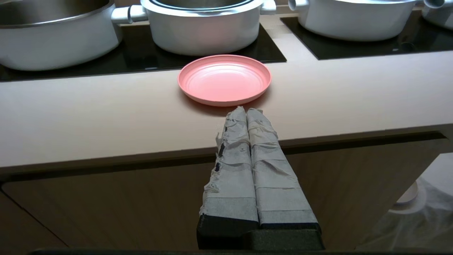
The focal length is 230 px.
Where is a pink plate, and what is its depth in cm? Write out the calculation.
Pixel: (224, 80)
Edges: (178, 80), (270, 80)
Size in pixels = 270 - 178 = 92 px
Actual size ≈ 19.1 cm
Depth = focal length · actual size / size in pixels = 230 · 19.1 / 92 = 47.8 cm
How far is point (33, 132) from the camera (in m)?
0.406
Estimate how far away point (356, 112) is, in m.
0.426
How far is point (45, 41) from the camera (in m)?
0.505
